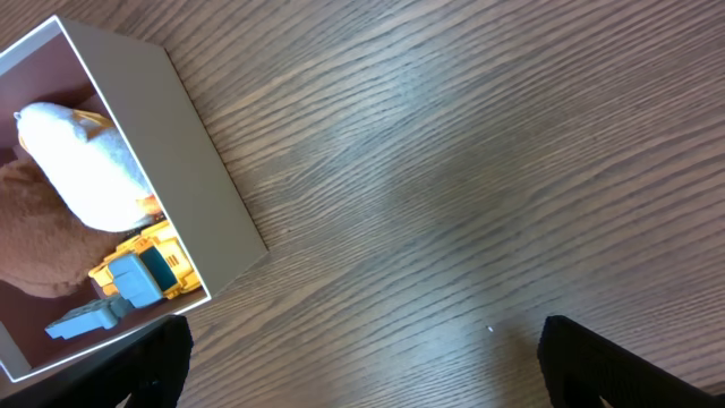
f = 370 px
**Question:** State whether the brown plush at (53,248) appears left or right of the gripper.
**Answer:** left

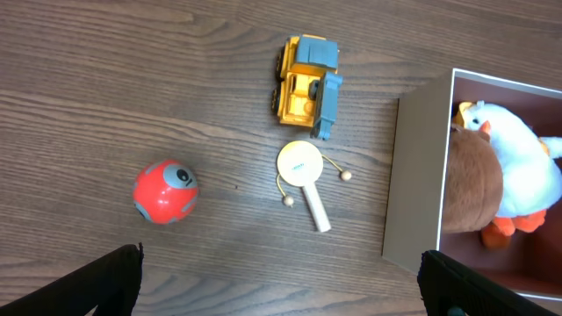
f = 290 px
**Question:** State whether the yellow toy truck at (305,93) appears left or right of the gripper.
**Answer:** right

